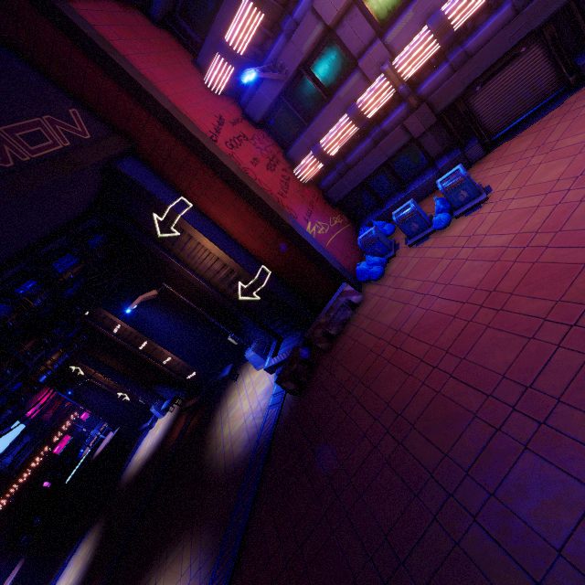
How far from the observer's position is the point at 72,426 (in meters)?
44.3

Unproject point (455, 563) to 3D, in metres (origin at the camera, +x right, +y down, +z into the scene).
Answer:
(2.34, 3.89, 4.20)

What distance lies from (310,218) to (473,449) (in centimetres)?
901

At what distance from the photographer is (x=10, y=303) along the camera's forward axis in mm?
8883

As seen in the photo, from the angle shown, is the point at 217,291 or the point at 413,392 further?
the point at 217,291

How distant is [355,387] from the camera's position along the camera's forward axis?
320 inches

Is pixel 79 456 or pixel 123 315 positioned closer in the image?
pixel 123 315

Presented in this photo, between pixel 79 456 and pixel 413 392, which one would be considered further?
pixel 79 456

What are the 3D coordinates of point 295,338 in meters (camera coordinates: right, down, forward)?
(0.14, 1.99, 12.59)

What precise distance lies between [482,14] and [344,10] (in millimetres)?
4158

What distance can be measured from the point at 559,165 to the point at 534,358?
19.1 ft

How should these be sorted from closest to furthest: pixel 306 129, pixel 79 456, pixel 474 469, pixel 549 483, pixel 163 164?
pixel 549 483 < pixel 474 469 < pixel 163 164 < pixel 306 129 < pixel 79 456

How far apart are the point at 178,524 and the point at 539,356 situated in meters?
12.3

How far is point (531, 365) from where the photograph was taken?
5.11 meters

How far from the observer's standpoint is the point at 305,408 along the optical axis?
9.23 meters

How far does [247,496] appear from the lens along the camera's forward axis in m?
8.50

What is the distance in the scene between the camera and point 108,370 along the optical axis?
21.7 m

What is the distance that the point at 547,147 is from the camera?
849 cm

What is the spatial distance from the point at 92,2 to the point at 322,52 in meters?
7.34

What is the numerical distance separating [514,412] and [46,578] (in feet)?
92.1

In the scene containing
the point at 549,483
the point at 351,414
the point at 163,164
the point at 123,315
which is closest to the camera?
the point at 549,483

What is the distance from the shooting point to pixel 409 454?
5.74 metres

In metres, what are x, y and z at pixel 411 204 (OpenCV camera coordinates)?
(4.14, -3.06, 10.16)
